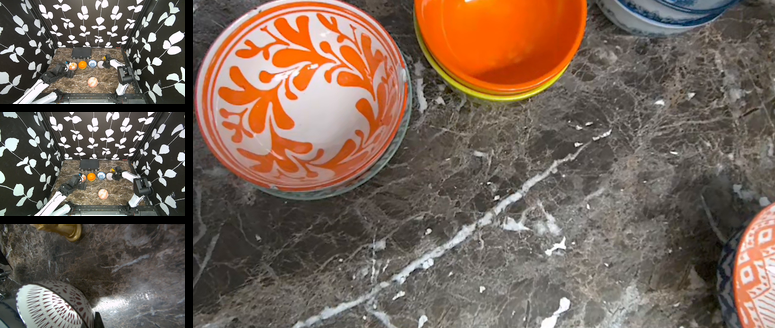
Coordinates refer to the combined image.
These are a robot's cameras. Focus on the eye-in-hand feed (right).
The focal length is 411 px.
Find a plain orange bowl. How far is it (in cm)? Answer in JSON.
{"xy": [498, 0], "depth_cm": 29.6}
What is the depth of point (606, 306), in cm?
29.6
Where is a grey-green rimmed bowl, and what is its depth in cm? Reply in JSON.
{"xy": [388, 156], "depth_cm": 23.8}
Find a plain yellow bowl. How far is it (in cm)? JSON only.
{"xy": [489, 96], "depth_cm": 26.2}
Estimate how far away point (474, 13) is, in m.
0.294
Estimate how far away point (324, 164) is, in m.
0.258
